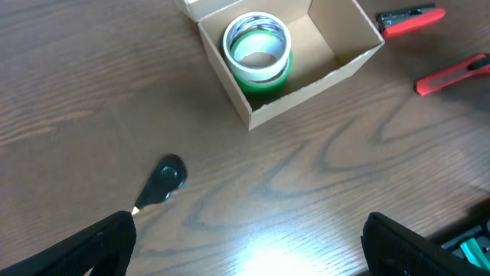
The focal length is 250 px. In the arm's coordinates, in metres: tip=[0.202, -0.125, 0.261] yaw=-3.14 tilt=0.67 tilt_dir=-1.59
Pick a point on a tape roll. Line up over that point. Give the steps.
Tape roll: pixel (254, 21)
Where the gripper would land: (241, 201)
Gap right in the picture ~ 0.014 m
Gap up in the picture ~ 0.239 m
Picture right, in the arm's axes = (cos(yaw), sin(yaw)) = (cos(-3.14), sin(-3.14)) = (-1.000, -0.002)
Picture up, in the arm's axes = (-sin(yaw), cos(yaw)) = (0.002, -1.000)
Move = gap right * picture right + gap up * picture up = 0.014 * (-1.000, -0.002) + 0.239 * (0.002, -1.000) = (-0.014, -0.239) m
New position = tip + move = (0.202, -0.125) + (-0.014, -0.239) = (0.188, -0.364) m
Distance to move = sqrt((-0.014)**2 + (-0.239)**2) = 0.239 m
Lined up before the move (within 0.02 m)? 0.239 >= 0.02, so no
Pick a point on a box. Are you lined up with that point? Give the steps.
Box: pixel (338, 39)
Where the gripper would land: (241, 201)
Gap right in the picture ~ 0.143 m
Gap up in the picture ~ 0.241 m
Picture right, in the arm's axes = (cos(yaw), sin(yaw)) = (cos(-3.14), sin(-3.14)) = (-1.000, -0.002)
Picture up, in the arm's axes = (-sin(yaw), cos(yaw)) = (0.002, -1.000)
Move = gap right * picture right + gap up * picture up = 0.143 * (-1.000, -0.002) + 0.241 * (0.002, -1.000) = (-0.143, -0.241) m
New position = tip + move = (0.202, -0.125) + (-0.143, -0.241) = (0.059, -0.366) m
Distance to move = sqrt((-0.143)**2 + (-0.241)**2) = 0.280 m
Lined up (within 0.02 m)? 0.280 >= 0.02, so no
